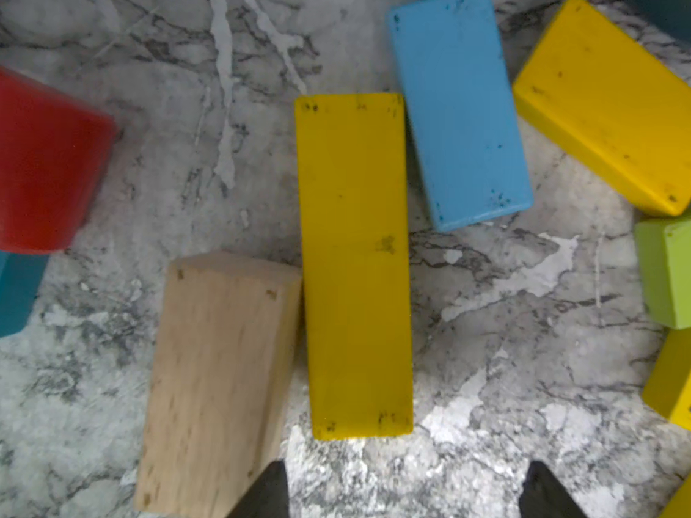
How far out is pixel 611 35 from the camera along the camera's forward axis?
9.8cm

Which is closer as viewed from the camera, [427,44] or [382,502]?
[427,44]

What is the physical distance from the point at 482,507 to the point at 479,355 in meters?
0.048

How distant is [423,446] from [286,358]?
5.4cm

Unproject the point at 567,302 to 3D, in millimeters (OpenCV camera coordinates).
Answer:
(70, 13, 120)

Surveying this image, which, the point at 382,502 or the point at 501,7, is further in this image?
the point at 382,502

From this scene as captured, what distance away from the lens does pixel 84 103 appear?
4.53 inches

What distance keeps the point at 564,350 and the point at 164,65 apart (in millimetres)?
144

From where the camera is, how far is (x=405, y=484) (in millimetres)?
132

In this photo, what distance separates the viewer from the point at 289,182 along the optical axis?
125mm

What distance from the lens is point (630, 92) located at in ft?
0.325

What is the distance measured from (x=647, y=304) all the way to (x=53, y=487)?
0.631 ft

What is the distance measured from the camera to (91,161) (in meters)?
0.115

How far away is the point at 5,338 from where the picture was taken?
0.138 meters

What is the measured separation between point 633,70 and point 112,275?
0.516ft

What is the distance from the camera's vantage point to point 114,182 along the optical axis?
12.9 centimetres

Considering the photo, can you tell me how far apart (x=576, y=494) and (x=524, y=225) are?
0.085 metres

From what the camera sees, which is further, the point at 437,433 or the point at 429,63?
the point at 437,433

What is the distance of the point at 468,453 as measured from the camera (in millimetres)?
129

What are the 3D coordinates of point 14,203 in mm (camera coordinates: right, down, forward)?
(-77, -13, 108)

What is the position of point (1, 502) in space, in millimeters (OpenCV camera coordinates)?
(-105, 70, 144)
